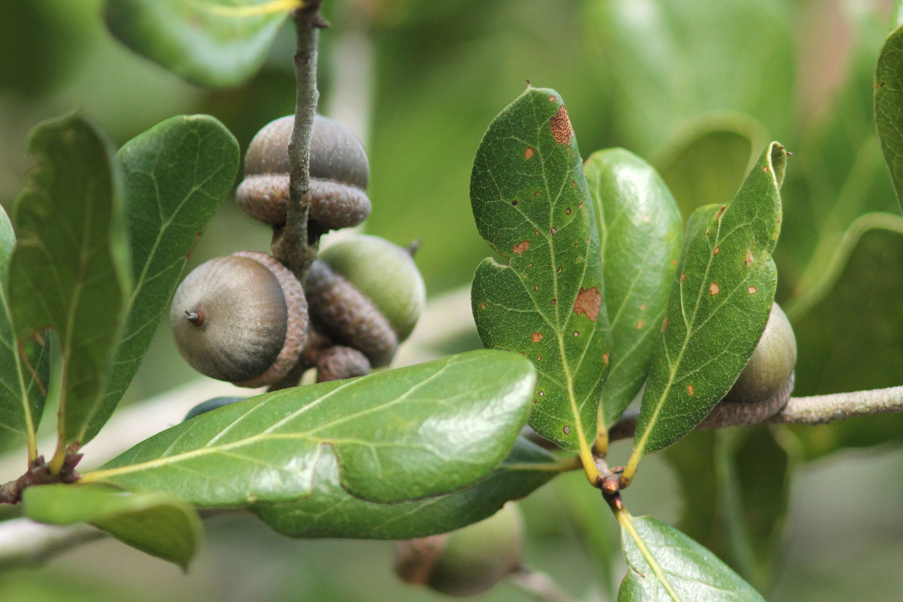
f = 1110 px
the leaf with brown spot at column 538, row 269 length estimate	4 cm
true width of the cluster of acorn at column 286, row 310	3 cm
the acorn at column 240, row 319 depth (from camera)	12 cm
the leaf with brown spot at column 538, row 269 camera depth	11 cm
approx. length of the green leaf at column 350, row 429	4 cm
